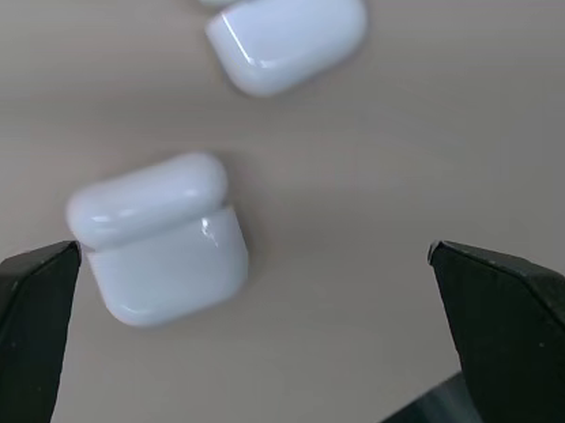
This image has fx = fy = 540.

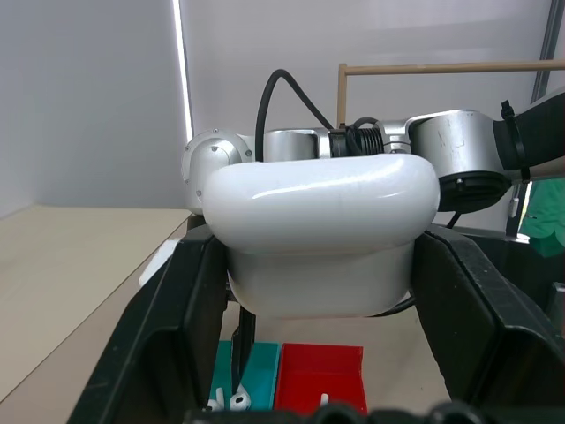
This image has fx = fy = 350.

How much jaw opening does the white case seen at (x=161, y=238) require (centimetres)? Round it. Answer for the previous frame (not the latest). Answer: approximately 5 centimetres
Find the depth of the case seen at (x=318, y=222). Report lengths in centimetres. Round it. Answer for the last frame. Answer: approximately 8 centimetres
